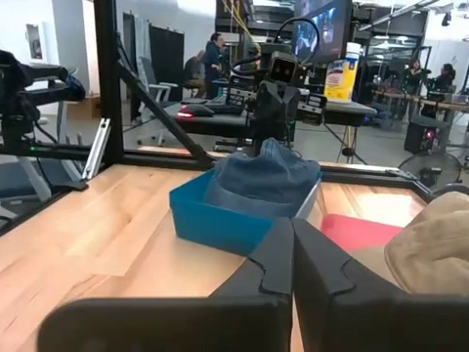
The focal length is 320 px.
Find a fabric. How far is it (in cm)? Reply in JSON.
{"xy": [260, 187], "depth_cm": 48.7}
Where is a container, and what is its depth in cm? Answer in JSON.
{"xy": [219, 228], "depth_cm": 43.4}
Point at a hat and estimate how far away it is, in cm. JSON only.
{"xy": [453, 254], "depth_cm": 29.3}
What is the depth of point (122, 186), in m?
0.643
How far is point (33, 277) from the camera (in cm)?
36.3
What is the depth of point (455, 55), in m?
5.002
